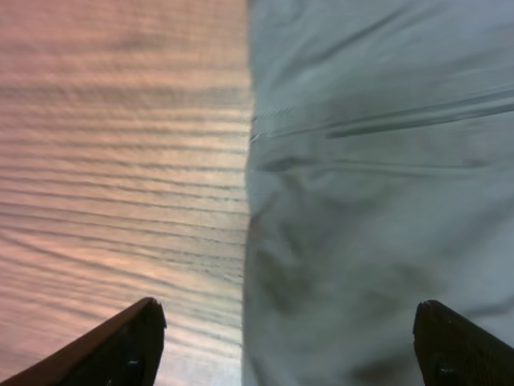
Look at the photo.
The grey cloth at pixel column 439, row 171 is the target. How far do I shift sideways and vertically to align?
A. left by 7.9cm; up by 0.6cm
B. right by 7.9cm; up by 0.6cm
B
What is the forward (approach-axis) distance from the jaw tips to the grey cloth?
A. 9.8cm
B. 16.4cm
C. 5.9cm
A
